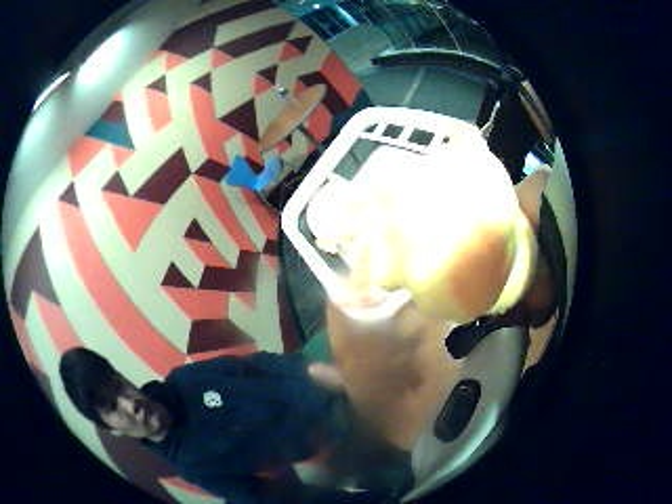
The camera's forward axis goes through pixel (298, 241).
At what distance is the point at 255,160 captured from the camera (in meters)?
2.106

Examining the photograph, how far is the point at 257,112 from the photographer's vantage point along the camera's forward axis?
1816mm

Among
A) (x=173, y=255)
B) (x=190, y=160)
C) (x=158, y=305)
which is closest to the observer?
(x=158, y=305)

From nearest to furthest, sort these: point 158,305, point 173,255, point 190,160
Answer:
point 158,305 → point 173,255 → point 190,160

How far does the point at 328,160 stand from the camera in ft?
1.140

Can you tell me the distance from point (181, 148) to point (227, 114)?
74.0 cm

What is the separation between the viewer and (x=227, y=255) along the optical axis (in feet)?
5.044

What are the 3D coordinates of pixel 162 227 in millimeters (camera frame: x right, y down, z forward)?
(-1135, -110, 1106)

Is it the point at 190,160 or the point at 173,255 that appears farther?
the point at 190,160

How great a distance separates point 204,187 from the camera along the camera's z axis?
5.369 feet

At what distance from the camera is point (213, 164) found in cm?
175.5

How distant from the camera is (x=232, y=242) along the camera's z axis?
166.6 centimetres

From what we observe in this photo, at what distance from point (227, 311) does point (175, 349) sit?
20.39 inches

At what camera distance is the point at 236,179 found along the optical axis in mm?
1588

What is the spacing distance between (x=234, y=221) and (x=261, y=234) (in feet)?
1.368

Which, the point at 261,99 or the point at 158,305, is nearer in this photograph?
the point at 158,305

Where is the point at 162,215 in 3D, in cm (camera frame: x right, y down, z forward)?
(-118.6, -22.6, 114.8)

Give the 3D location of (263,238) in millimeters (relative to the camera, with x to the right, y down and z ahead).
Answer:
(-454, -35, 2102)

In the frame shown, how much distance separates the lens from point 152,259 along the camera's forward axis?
0.921 m

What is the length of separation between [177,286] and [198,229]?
0.609m

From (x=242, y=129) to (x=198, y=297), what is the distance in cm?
207.0

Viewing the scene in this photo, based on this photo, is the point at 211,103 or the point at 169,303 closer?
the point at 169,303

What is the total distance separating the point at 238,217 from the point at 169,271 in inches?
42.33
